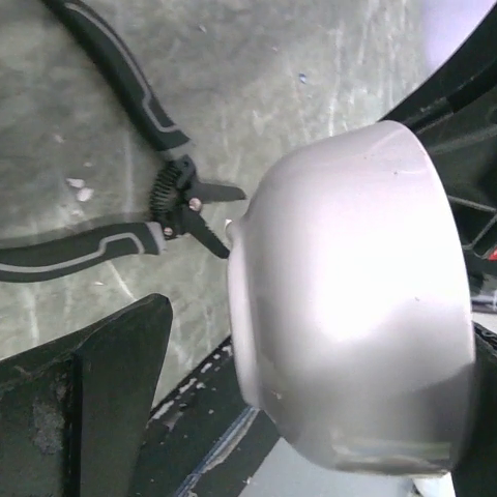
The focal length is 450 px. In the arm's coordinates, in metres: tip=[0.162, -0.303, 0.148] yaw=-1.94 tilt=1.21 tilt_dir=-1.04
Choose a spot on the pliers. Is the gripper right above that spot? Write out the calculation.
Pliers: pixel (133, 229)
Spot straight below the gripper: (76, 276)
Offset right in the image ≈ 0.031 m
Offset up in the image ≈ 0.023 m
Image right, in the arm's axes = (cos(yaw), sin(yaw)) = (cos(-1.94), sin(-1.94)) = (-0.361, -0.933)
Image up, in the arm's axes = (-sin(yaw), cos(yaw)) = (0.933, -0.361)
Move = offset right × image right + offset up × image up = 0.031 × (-0.361, -0.933) + 0.023 × (0.933, -0.361) = (0.010, -0.037) m
New position = tip + move = (0.162, -0.303) + (0.010, -0.037) = (0.172, -0.340) m
Length of the move = √(0.010² + (-0.037)²) = 0.038 m
Lined up (within 0.02 m)? 0.038 ≥ 0.02, so no
